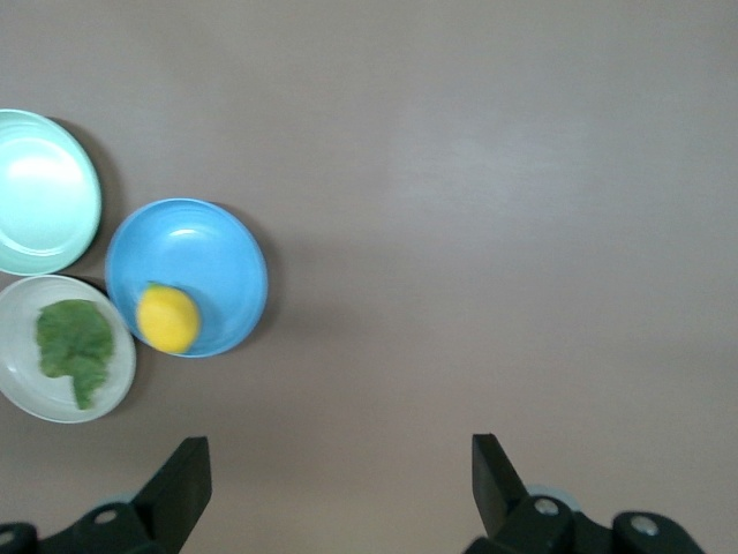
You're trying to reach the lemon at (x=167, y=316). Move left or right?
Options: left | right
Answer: left
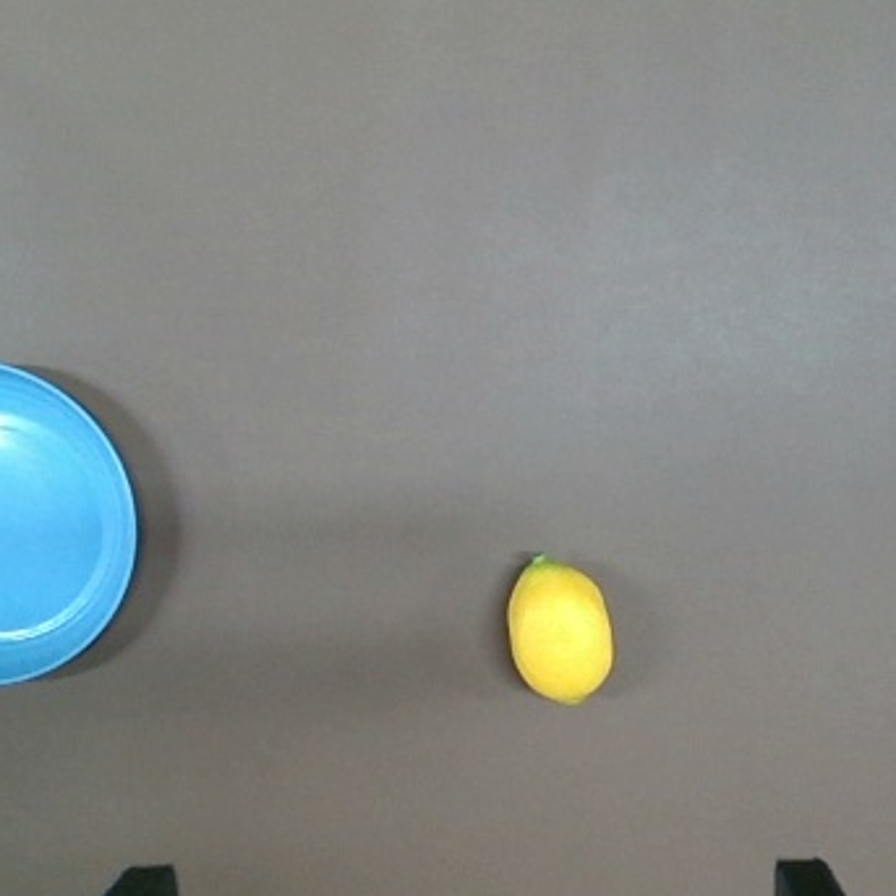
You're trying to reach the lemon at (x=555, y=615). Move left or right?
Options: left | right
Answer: right
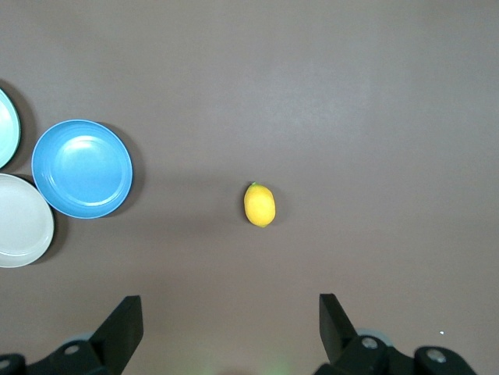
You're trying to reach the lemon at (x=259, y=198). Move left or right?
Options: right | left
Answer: right
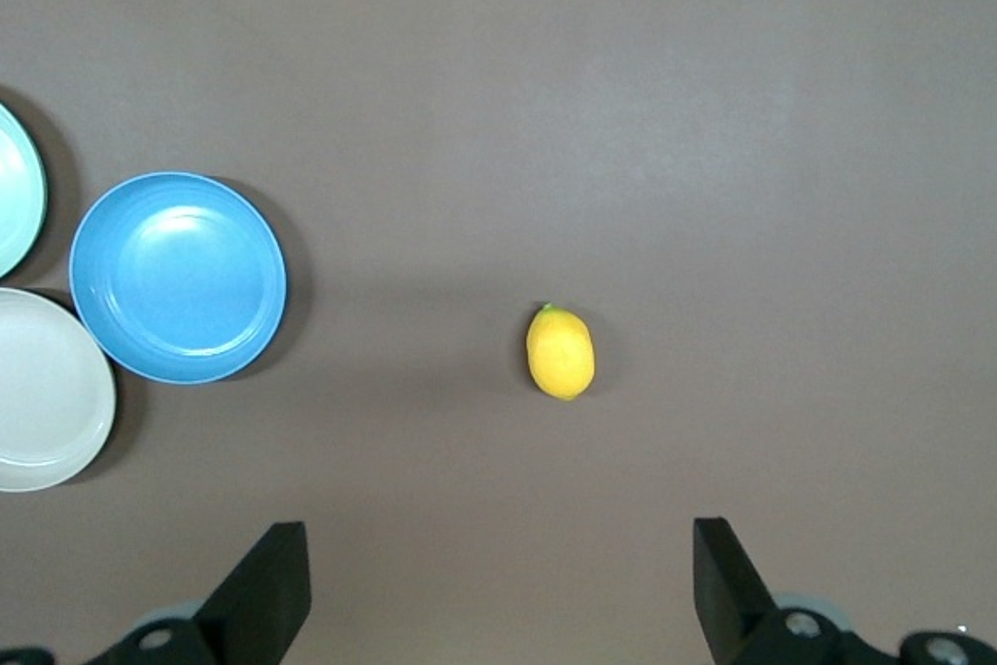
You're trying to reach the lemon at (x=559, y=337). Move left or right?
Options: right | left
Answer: right
